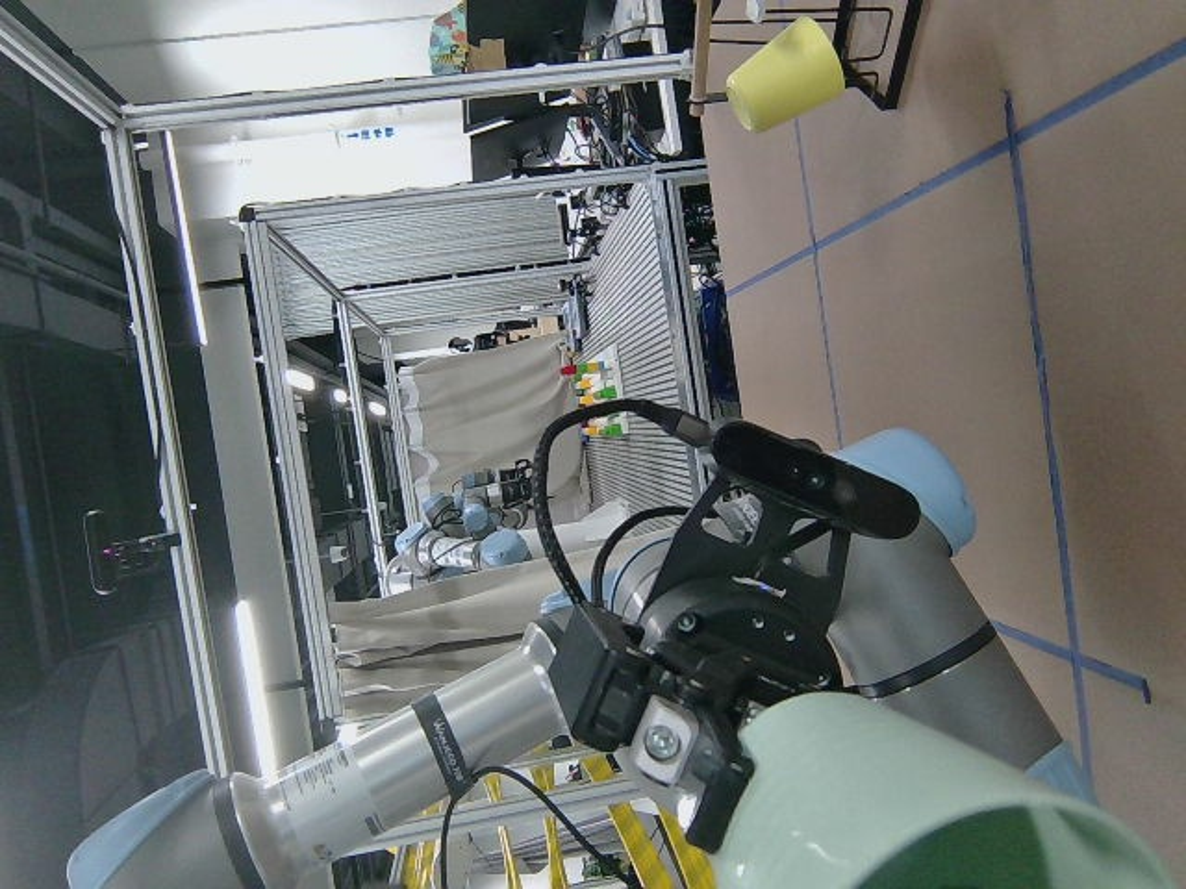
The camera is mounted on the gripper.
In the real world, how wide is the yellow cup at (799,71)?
6.5 centimetres
